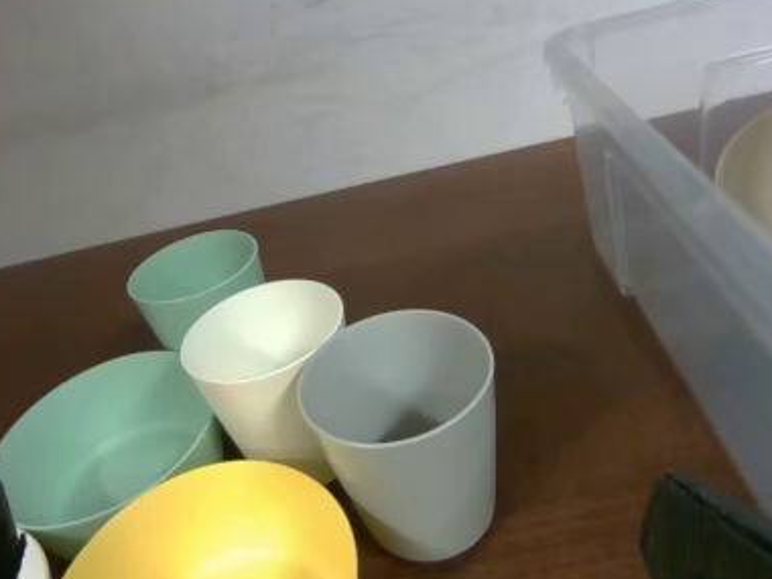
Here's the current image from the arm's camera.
To measure how far the blue-green cup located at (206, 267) is from the gripper, holding the tape's zero end at the gripper, which way would the tape run as seen from the camera, right or left?

left

Hit the blue-green cup sideways toward the nearest side edge of the frame. Which way is that, right or left?

left

